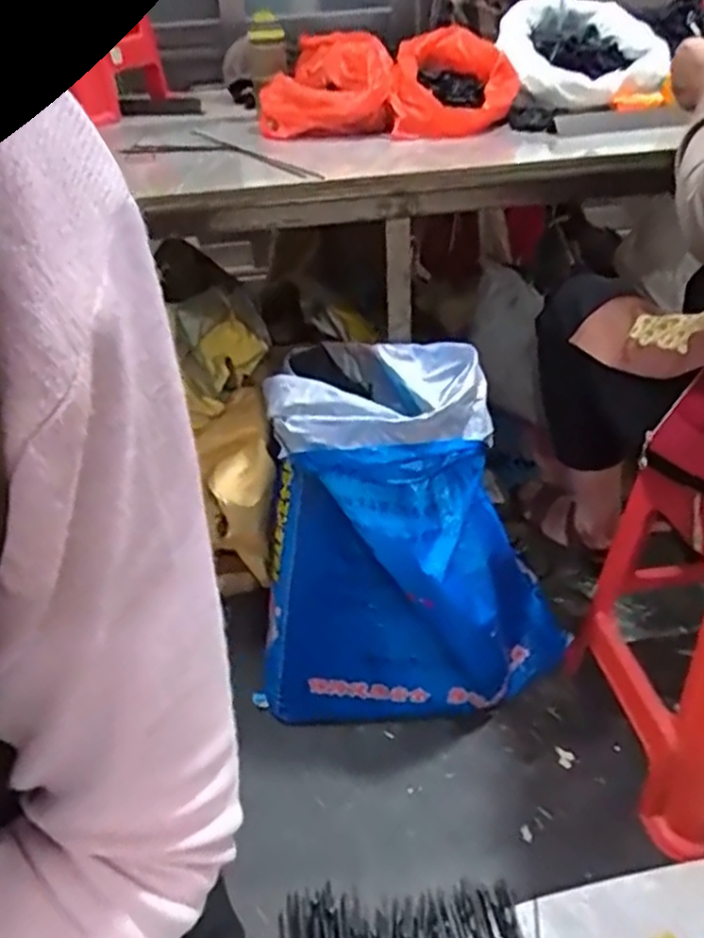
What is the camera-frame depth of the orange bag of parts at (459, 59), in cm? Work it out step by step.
Edge pixels: (391, 85), (520, 85)
Real span across the line of sight ~ 22.2 cm
Apparent span = 520 - 391 = 129 px
Focal length ~ 740 px
Depth = focal length * real span / apparent span = 740 * 22.2 / 129 = 127.3 cm
